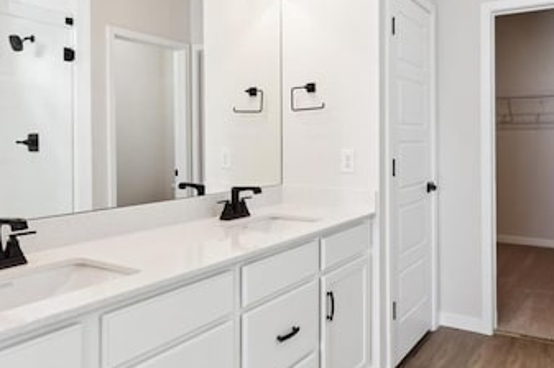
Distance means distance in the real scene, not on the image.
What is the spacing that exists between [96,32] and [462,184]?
2.35 metres

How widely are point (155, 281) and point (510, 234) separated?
17.3 feet

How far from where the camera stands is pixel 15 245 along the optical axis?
1.51m

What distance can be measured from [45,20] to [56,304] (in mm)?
1018

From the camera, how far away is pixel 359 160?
2499 mm

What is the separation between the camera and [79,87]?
185 centimetres

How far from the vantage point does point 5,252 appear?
150 cm

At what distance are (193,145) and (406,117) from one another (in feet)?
3.97

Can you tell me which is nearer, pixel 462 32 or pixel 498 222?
pixel 462 32

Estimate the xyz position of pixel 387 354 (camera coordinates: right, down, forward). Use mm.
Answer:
(558, 849, 2576)

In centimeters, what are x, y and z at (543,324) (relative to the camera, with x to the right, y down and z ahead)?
(174, 91, 326)

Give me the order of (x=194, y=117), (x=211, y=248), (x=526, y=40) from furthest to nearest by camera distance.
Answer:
1. (x=526, y=40)
2. (x=194, y=117)
3. (x=211, y=248)

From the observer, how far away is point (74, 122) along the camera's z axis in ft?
6.04

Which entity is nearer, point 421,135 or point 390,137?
point 390,137

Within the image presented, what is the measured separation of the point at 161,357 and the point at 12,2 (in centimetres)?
116

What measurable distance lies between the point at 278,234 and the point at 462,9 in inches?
85.0

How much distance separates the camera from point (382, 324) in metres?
2.52

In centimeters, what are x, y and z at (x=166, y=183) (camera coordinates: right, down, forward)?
(-46, -1, 219)

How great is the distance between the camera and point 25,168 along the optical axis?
169 cm

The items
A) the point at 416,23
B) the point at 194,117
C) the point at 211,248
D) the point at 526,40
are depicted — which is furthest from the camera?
the point at 526,40

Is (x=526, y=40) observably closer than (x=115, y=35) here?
No

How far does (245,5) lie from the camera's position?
254 cm

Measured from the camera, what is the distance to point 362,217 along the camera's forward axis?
232cm
